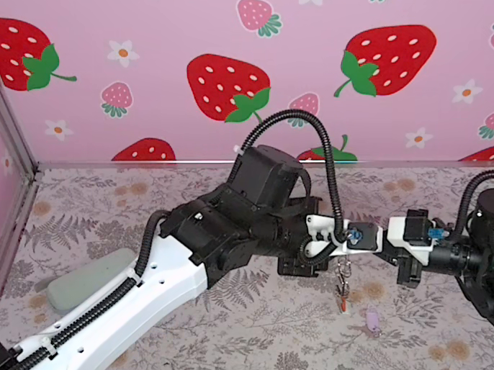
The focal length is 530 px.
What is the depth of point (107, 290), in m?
0.49
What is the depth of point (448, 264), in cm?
69.6
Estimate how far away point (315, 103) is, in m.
1.15
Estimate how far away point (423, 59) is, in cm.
107.4
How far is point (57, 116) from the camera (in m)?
1.17
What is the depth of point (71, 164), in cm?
124.9
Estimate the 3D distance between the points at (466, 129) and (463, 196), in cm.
69.1
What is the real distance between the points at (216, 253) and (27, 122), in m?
0.84
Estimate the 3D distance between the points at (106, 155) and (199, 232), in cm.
80.2
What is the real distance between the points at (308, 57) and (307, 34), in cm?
5.8
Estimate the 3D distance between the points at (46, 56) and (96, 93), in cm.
12.1
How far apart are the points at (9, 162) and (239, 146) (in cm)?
83.9
